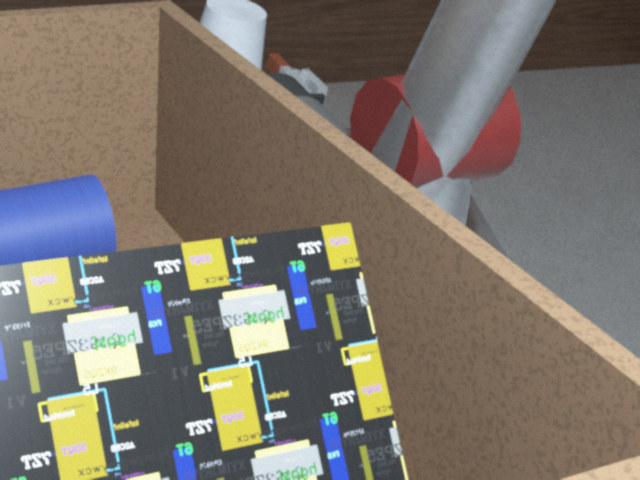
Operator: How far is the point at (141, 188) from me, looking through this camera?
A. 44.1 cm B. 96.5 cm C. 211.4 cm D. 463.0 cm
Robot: B
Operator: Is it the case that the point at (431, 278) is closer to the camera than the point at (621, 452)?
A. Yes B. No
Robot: B
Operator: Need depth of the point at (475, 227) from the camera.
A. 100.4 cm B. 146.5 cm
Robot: A
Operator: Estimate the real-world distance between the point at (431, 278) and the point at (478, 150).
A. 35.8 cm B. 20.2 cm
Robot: B
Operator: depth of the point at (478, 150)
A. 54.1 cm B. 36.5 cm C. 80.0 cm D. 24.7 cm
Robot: C
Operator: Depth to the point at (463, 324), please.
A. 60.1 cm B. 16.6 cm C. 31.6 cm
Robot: A
